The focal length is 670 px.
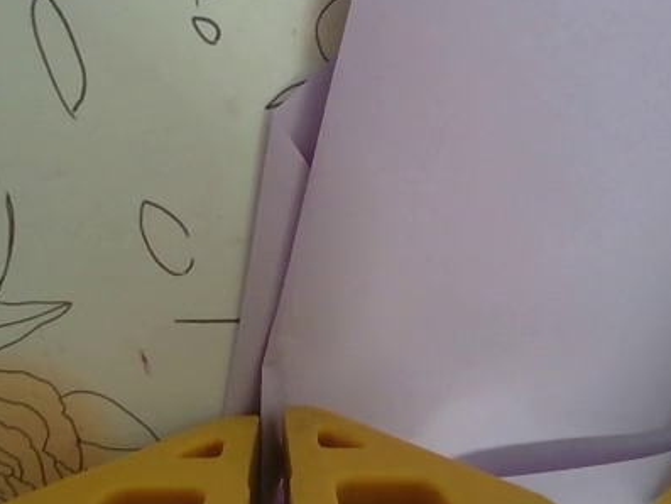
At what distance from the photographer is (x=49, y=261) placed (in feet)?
0.234

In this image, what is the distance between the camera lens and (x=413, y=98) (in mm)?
89

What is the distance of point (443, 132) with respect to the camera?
93 mm

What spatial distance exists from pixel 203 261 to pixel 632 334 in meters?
0.093

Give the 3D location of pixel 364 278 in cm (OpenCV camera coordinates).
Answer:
(0.4, 0.4, 9.5)

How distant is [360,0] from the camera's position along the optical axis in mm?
81

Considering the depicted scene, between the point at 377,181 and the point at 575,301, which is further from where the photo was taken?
the point at 575,301

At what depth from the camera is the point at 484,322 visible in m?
0.112

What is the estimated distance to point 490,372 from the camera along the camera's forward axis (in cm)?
11.8

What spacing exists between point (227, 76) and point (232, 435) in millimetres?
44

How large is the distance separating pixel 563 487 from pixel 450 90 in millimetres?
90

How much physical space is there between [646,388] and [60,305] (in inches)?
4.80

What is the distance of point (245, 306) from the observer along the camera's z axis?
8.7 centimetres

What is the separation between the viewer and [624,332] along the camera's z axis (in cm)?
13.6

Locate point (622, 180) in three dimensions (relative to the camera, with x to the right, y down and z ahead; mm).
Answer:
(49, -13, 120)

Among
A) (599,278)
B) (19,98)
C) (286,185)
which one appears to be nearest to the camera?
(19,98)

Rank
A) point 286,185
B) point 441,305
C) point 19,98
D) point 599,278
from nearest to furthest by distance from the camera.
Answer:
point 19,98
point 286,185
point 441,305
point 599,278

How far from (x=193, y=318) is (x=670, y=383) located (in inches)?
4.44

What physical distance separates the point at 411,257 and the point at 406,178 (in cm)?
1.2

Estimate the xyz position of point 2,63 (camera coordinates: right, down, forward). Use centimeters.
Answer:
(-3.3, -1.9, 6.2)

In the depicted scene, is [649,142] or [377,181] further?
[649,142]

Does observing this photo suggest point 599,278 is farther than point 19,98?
Yes

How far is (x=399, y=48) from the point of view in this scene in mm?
85
